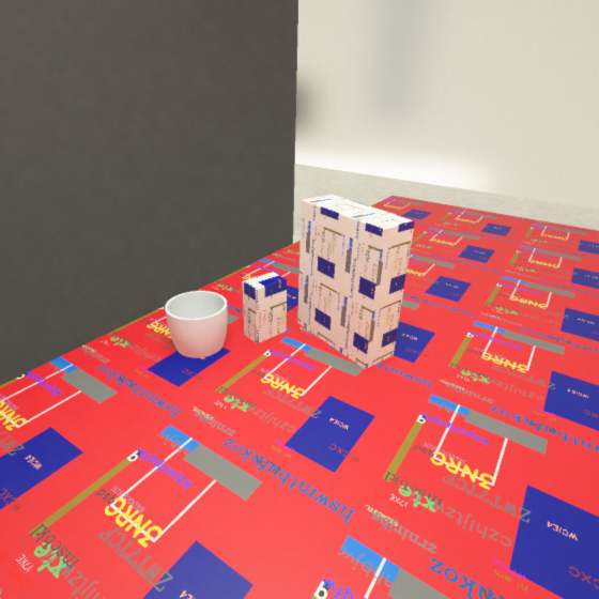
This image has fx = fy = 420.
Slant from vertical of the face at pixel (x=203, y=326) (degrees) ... 2
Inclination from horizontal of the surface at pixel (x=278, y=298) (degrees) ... 90
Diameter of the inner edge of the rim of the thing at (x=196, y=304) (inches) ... 2.2
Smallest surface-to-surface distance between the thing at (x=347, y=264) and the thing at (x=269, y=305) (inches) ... 0.8
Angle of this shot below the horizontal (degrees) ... 28
